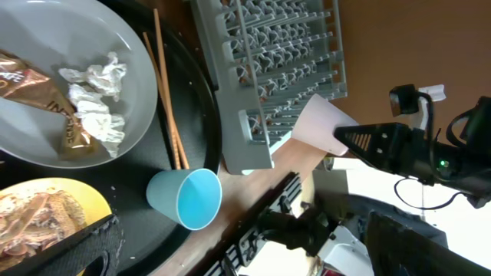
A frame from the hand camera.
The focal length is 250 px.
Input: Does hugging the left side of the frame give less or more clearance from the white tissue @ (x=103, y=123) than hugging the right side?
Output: less
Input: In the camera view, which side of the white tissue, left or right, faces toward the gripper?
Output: right
